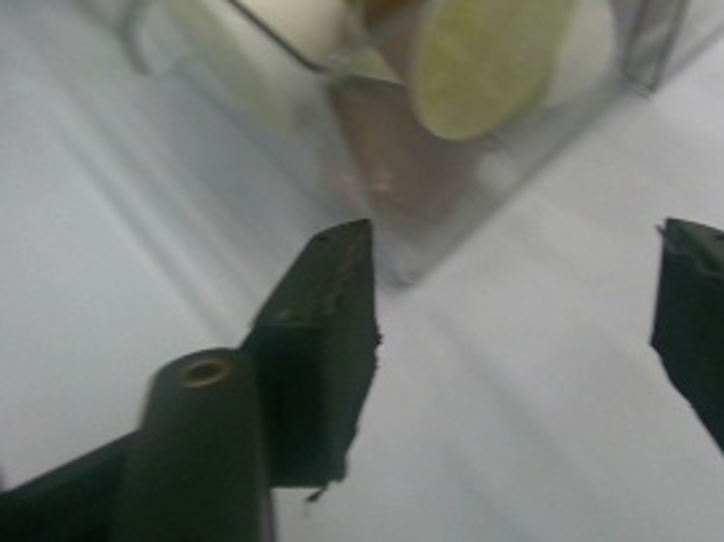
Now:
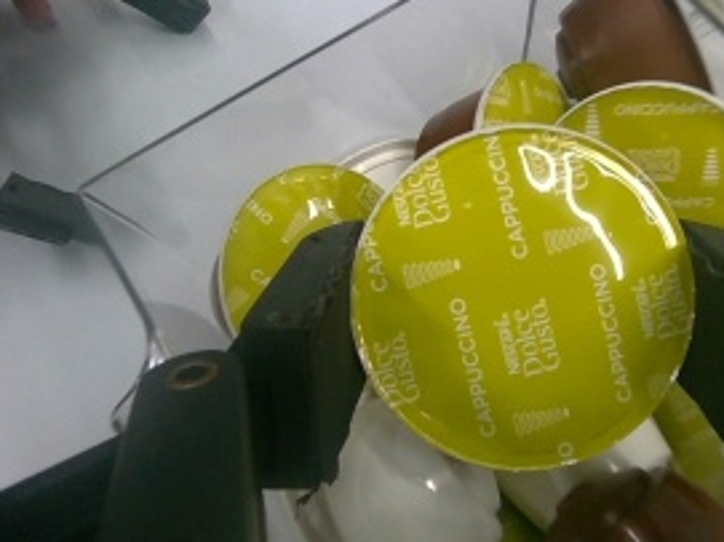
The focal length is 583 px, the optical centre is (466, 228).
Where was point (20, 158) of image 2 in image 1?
out of view
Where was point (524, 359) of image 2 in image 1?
out of view
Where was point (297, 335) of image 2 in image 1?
on the gripper
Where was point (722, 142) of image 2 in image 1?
out of view
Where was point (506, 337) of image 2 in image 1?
out of view
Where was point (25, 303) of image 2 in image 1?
out of view
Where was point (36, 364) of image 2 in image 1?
out of view
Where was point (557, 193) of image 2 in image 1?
out of view
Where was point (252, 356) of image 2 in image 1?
on the gripper
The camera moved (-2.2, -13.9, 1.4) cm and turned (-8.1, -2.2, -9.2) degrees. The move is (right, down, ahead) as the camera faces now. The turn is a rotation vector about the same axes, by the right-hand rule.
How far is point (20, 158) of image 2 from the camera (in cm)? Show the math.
Same point in image 1: out of view, so can't triangulate
Depth ≈ 22.4 cm
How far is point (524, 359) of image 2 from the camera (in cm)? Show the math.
Same point in image 1: out of view, so can't triangulate
Depth ≈ 8.6 cm
